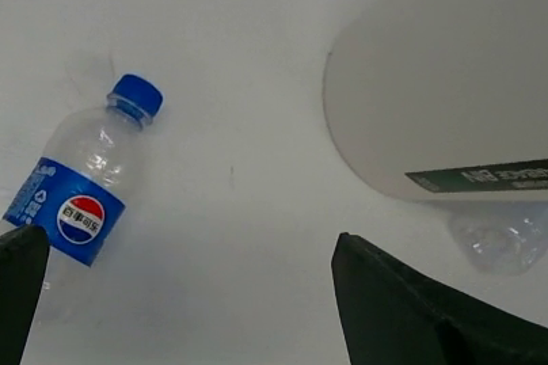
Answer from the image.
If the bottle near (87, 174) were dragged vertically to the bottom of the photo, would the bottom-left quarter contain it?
Yes
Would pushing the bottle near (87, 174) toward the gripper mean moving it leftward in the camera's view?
No
